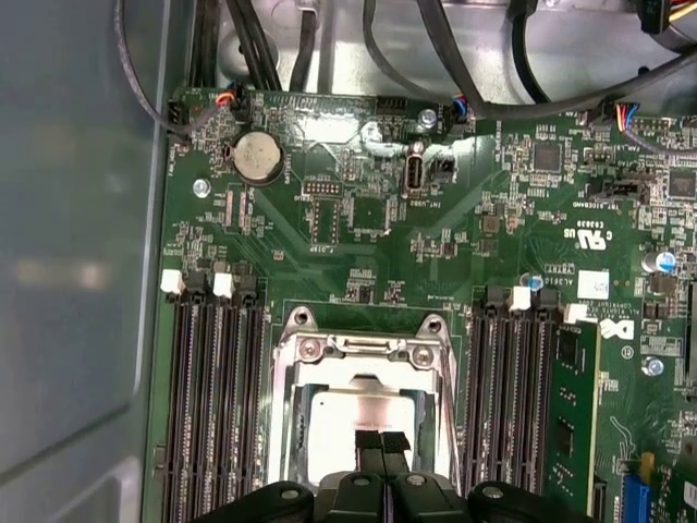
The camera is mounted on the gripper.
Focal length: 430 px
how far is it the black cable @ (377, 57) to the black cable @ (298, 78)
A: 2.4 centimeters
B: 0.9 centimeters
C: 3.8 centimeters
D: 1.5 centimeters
C
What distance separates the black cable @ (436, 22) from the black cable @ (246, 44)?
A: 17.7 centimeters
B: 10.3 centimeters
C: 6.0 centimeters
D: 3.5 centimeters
B
